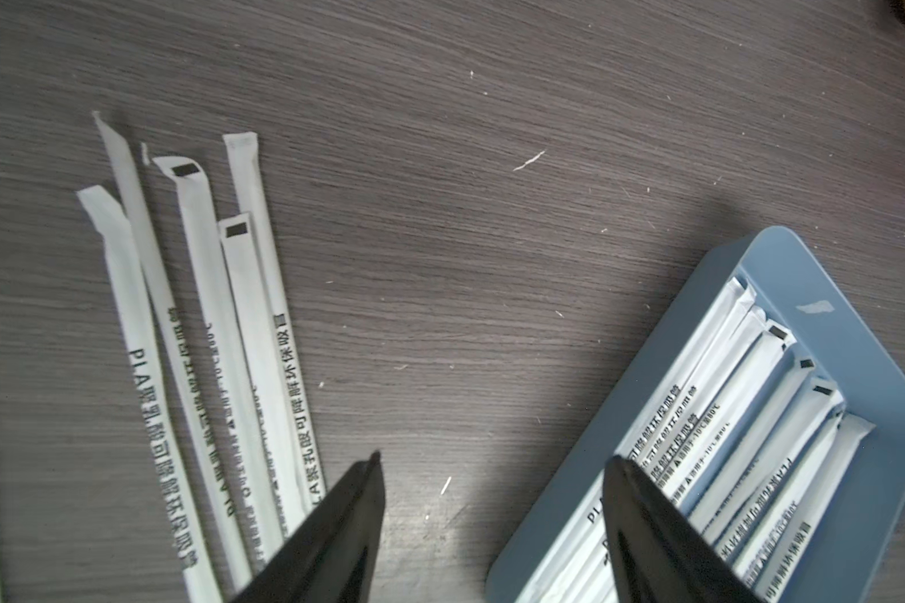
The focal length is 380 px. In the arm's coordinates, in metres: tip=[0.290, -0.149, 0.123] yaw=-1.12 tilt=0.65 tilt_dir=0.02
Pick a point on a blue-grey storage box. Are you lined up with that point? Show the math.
Blue-grey storage box: pixel (771, 260)
Going straight down, the gripper lands at: (421, 399)
Offset right in the picture ≈ 0.209 m
Offset up in the picture ≈ 0.070 m
Picture right, in the arm's axes = (cos(yaw), sin(yaw)) = (cos(-1.12), sin(-1.12)) = (0.436, -0.900)
Picture up, in the arm's axes = (-sin(yaw), cos(yaw)) = (0.900, 0.436)
Move = offset right · picture right + offset up · picture up = 0.209 · (0.436, -0.900) + 0.070 · (0.900, 0.436) = (0.154, -0.158) m
Goal = tip + move = (0.290, -0.149) + (0.154, -0.158) = (0.444, -0.307) m
Length of the move = √(0.154² + (-0.158)²) = 0.221 m
Lined up (within 0.02 m)? 0.221 ≥ 0.02, so no
